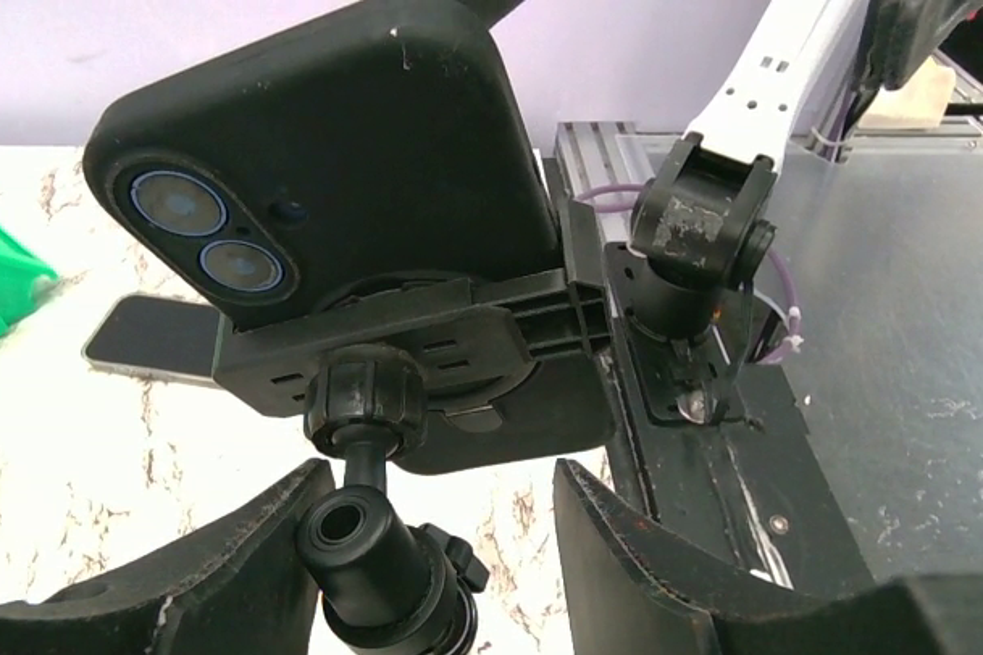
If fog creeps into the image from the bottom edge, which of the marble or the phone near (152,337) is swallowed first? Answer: The marble.
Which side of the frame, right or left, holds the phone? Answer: Left.
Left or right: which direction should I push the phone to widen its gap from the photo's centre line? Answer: Left.
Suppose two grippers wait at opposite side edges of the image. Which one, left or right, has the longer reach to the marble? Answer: Right.
